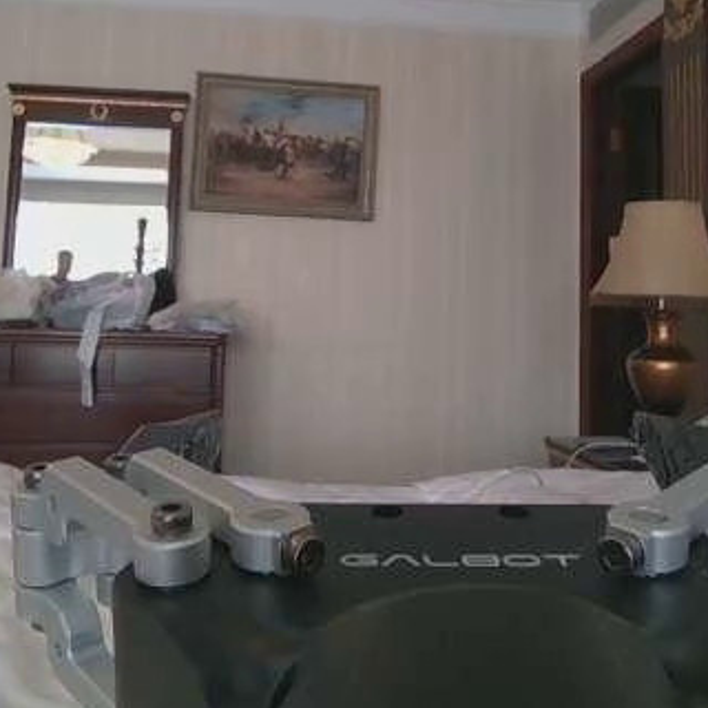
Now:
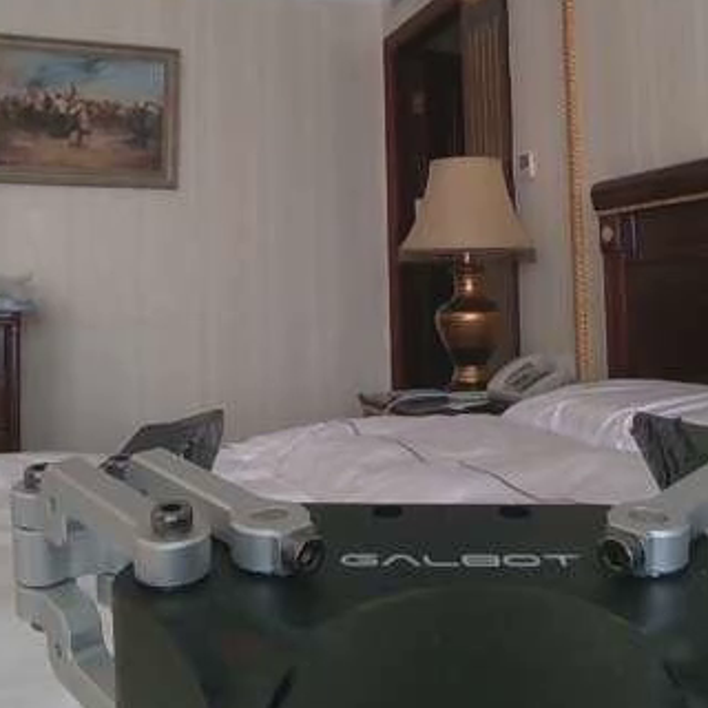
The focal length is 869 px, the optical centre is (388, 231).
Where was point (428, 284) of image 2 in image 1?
[620, 329]
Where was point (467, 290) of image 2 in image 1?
[662, 338]
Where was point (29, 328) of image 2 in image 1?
[233, 350]
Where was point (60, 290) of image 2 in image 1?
[262, 314]
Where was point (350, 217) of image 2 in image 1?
[542, 254]
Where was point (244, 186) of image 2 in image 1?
[437, 220]
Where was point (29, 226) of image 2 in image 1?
[237, 253]
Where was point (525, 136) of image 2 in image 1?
out of view
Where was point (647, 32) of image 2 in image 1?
out of view
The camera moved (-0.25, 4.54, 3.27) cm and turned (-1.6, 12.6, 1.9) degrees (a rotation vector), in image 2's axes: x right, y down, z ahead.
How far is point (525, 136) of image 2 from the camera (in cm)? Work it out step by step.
In image 1: out of view, so can't triangulate
Depth ~ 289.8 cm
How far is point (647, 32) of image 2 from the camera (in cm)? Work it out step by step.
In image 1: out of view, so can't triangulate
Depth ~ 228.5 cm
